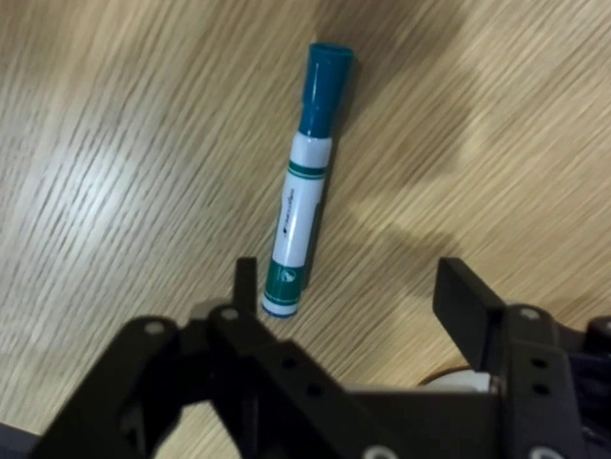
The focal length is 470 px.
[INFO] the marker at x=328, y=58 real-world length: 5.2in
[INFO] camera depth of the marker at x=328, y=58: 7.0in
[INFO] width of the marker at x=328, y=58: 0.7in
